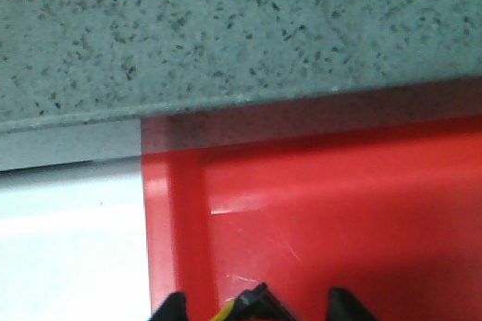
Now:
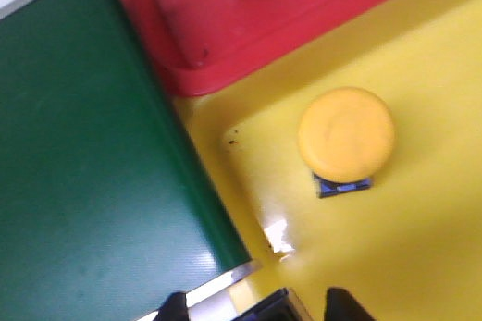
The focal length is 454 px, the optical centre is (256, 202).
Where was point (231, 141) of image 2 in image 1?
out of view
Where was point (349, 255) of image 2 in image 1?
out of view
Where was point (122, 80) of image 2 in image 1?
out of view
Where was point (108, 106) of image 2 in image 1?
out of view
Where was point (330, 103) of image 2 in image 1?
out of view
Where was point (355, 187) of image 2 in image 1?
out of view
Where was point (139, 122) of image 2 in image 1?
out of view
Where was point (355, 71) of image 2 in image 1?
out of view
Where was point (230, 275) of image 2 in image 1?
out of view
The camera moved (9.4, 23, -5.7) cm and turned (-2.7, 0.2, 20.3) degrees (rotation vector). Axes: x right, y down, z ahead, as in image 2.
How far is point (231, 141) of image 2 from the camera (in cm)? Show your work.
Same point in image 1: out of view, so can't triangulate
Depth by eye ≈ 25.7 cm
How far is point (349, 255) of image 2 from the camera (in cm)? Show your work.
Same point in image 1: out of view, so can't triangulate
Depth by eye ≈ 24.5 cm
